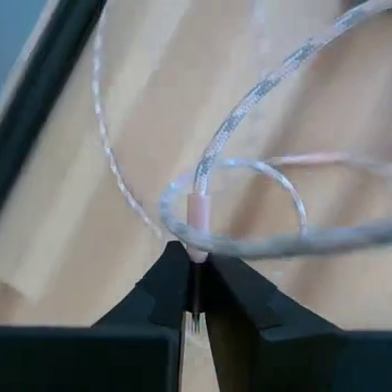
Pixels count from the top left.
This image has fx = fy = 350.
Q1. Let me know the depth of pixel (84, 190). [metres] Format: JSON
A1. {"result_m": 0.238}

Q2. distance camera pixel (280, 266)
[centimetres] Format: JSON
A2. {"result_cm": 21.8}

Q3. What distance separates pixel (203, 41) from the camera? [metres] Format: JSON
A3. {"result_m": 0.240}

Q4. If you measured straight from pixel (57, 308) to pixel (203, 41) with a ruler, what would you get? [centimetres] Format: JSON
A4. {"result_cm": 20.7}

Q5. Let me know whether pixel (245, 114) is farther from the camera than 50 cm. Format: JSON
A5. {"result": false}

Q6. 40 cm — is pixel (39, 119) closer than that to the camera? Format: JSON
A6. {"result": true}

